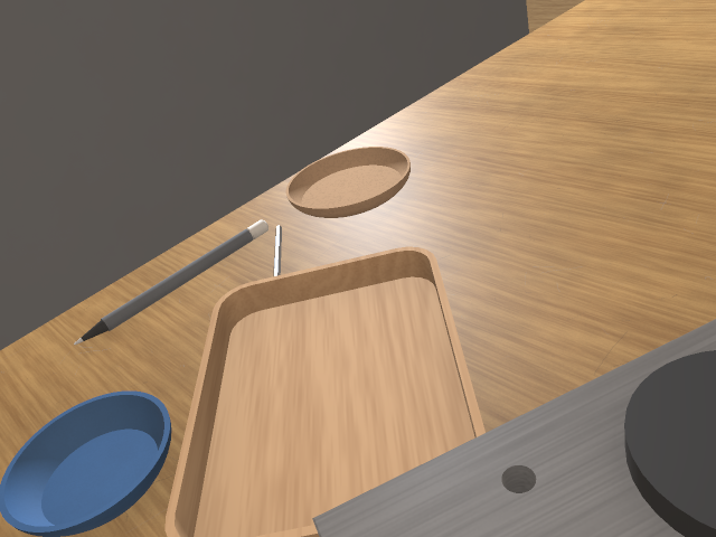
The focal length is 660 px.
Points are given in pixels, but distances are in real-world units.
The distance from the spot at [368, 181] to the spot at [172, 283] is 15.0 cm.
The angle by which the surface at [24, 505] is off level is 54°.
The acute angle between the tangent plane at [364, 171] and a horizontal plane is 0°.
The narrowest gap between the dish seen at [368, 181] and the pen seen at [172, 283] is 2.1 cm.
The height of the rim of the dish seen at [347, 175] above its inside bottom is 1.1 cm.
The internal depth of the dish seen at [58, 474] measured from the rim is 1.4 cm.
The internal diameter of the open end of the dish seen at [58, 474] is 6.8 cm.
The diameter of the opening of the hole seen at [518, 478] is 0.8 cm.
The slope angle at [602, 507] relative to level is 0°.
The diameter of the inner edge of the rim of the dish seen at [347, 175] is 8.4 cm.
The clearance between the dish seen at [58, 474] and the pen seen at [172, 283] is 7.7 cm.
